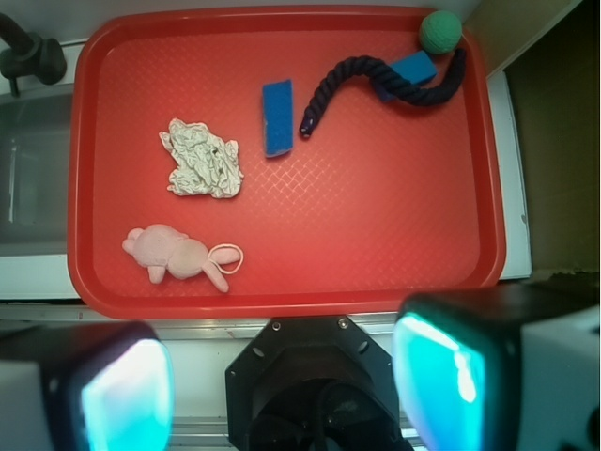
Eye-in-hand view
Pixel column 277, row 295 sits 11.3 inches from the camera.
From the viewpoint of this photo, pixel column 211, row 80 is 12.0 inches away.
As the crow flies, pixel column 133, row 168 to pixel column 494, row 117 is 15.1 inches.
